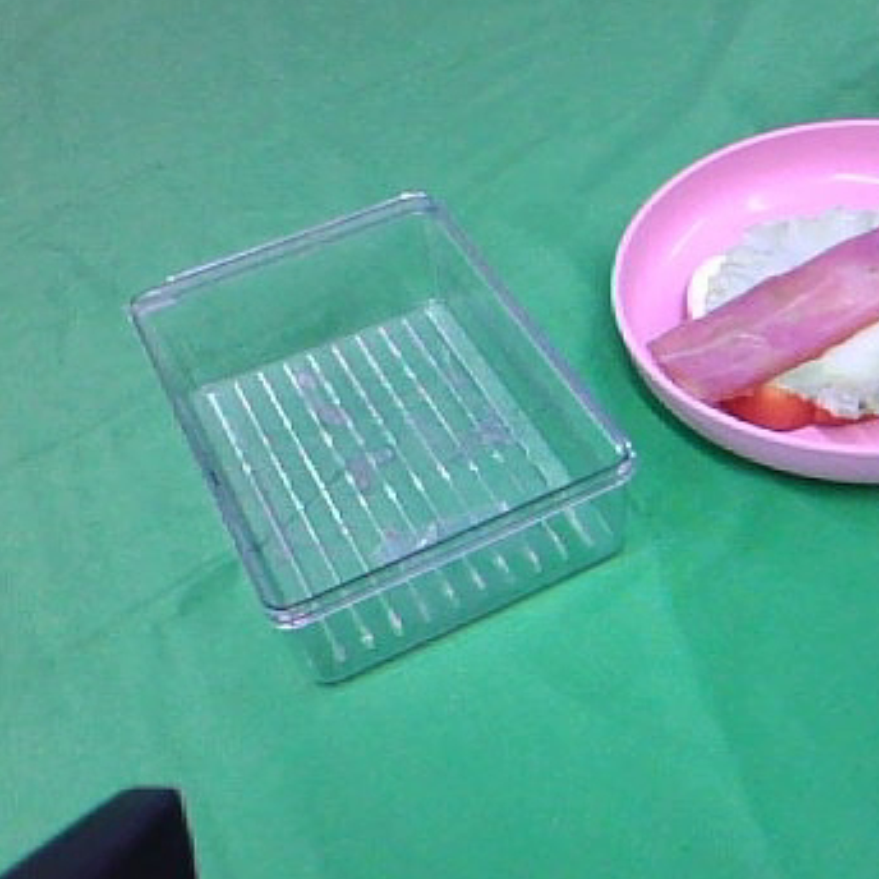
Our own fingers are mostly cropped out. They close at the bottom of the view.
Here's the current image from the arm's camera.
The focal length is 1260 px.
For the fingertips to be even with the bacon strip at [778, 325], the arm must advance 39 cm.
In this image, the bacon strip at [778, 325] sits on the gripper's right.
